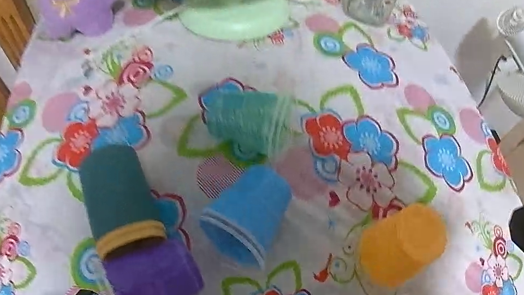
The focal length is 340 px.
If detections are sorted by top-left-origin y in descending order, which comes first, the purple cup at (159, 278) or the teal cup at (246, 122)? the purple cup
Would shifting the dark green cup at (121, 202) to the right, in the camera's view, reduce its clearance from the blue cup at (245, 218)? yes
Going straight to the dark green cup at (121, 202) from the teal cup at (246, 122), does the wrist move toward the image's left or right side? left
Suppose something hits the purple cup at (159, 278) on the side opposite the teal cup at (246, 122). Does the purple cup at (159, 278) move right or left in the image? right
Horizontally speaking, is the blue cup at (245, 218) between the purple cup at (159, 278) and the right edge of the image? yes
